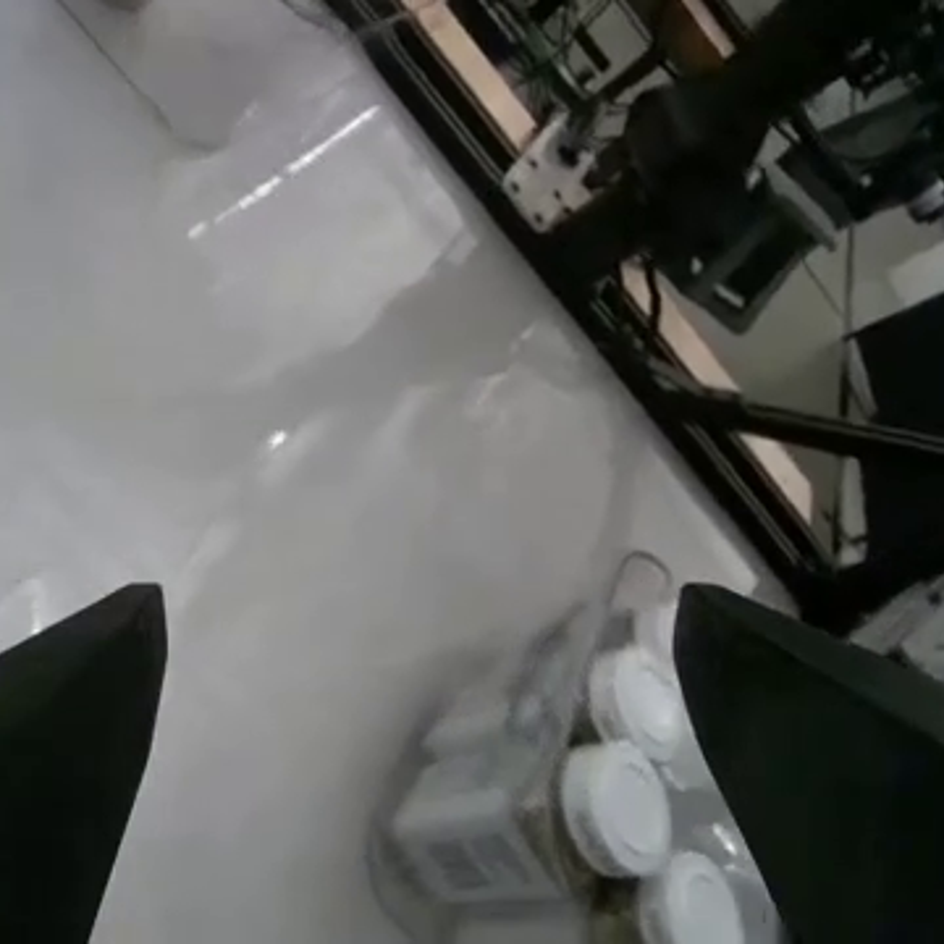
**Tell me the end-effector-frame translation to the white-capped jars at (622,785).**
right by 3.3 in, down by 5.8 in, forward by 5.8 in

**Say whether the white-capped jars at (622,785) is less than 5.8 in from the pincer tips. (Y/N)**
N

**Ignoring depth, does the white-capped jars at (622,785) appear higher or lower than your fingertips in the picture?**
lower

